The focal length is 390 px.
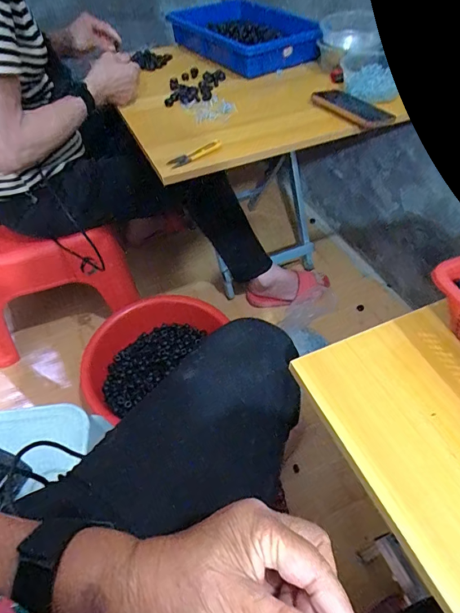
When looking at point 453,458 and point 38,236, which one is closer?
point 453,458

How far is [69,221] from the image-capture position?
830mm

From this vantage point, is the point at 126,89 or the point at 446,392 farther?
the point at 126,89

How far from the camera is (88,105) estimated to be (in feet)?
2.51

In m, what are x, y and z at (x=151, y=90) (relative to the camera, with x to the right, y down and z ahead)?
(-0.175, -0.480, 0.859)

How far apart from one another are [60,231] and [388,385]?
74.6 centimetres

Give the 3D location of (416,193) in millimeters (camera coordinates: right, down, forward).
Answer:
(452, -275, 948)

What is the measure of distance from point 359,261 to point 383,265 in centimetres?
9.4

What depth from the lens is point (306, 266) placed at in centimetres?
117.8

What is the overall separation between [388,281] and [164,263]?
69.3 cm

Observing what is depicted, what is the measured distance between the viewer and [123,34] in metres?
1.71

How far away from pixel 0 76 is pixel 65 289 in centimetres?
58.4

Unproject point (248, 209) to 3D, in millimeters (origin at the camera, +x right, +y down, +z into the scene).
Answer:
(65, -349, 1391)

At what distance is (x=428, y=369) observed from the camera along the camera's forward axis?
38.6 centimetres

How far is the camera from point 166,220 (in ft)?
3.96

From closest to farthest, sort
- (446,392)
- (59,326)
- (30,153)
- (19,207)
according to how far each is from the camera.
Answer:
(446,392)
(30,153)
(19,207)
(59,326)

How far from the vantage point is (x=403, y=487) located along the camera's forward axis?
316 millimetres

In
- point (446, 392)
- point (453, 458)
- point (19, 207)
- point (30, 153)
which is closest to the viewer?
point (453, 458)

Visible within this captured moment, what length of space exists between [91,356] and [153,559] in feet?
2.43

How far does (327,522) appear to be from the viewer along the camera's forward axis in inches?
29.82

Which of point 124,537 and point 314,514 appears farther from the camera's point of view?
point 314,514

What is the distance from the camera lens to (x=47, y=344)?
1.03 m

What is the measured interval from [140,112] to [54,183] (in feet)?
0.75
